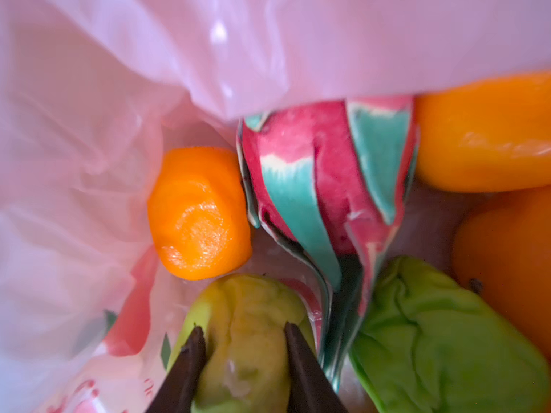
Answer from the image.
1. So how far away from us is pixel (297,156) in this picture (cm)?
9.7
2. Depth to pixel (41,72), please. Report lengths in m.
0.043
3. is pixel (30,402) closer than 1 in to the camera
No.
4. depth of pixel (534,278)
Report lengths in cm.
11.3
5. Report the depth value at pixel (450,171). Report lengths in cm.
12.0
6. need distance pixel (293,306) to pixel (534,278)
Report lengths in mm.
97
